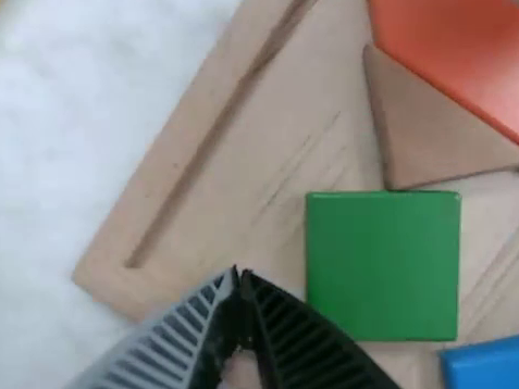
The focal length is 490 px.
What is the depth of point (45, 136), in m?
0.12
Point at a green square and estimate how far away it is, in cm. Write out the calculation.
Position in the image: (381, 249)
Opposite edges: (307, 266), (458, 266)
Size in the image = 458 − 307 = 151 px
Physical size ≈ 3.5 cm
Distance = focal length × physical size / size in the image = 490 × 3.5 / 151 = 11.4 cm
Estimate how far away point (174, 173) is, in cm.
11.9
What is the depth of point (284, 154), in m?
0.12
